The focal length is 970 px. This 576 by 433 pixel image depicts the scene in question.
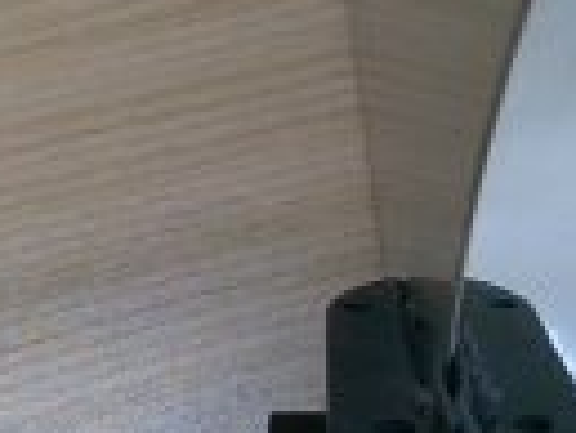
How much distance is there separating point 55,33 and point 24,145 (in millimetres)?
22

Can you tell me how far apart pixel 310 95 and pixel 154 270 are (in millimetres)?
37

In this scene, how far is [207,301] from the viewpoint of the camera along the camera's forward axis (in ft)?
0.396

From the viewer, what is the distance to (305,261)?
0.125m

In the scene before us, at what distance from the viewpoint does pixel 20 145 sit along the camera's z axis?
0.134 metres

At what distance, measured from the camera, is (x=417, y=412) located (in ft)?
0.255

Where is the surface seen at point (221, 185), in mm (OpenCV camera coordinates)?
(-9, -4, 132)

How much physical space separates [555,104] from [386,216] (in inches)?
1.54

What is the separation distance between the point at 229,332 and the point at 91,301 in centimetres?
1.7

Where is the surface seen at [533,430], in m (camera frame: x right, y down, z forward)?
(0.020, 0.017, 0.075)

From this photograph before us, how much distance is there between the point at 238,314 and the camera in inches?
4.71

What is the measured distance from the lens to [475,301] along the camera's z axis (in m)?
0.096

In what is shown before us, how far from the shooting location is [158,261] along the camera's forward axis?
12.4 cm

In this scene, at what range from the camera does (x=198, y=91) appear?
0.465 feet

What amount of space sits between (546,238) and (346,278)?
1.11 inches

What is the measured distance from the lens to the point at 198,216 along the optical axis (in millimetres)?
128

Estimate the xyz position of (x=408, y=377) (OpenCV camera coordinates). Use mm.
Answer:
(11, 14, 84)

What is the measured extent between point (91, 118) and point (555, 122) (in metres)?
0.066
